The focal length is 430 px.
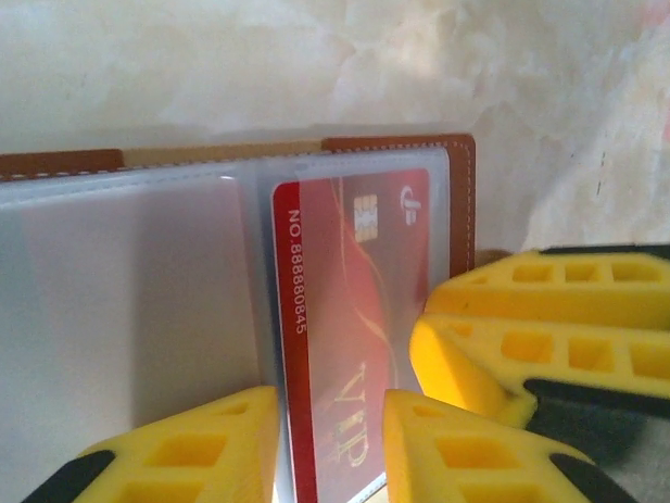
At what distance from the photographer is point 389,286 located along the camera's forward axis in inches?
4.51

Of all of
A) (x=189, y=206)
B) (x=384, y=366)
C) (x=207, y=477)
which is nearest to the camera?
(x=207, y=477)

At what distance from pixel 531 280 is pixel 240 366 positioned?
87 mm

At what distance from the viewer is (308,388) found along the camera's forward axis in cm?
9.9

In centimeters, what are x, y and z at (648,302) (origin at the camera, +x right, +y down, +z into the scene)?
(7.4, 1.2, 10.1)

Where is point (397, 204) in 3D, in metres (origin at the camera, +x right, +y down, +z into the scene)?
(0.017, -0.012, 0.114)

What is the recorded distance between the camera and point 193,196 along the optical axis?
8.1 centimetres

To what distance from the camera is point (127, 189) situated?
74 mm

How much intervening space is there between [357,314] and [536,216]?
10.6 cm

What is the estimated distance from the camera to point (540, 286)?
113 mm

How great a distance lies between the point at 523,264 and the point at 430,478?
0.085 m

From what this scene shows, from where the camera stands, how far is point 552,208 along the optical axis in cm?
18.1

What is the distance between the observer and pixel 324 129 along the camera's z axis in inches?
4.16

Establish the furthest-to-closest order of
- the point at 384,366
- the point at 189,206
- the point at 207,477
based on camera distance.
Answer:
1. the point at 384,366
2. the point at 189,206
3. the point at 207,477

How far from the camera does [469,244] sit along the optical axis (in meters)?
0.144

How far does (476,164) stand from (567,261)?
0.043 meters

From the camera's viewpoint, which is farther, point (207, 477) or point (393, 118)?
point (393, 118)

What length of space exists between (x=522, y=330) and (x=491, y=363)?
14 millimetres

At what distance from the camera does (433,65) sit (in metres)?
0.126

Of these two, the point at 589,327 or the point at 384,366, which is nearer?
the point at 589,327

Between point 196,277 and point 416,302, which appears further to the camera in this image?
point 416,302

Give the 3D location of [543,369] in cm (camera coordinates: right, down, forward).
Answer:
(4.2, 2.4, 8.7)

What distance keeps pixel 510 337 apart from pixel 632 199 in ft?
0.618
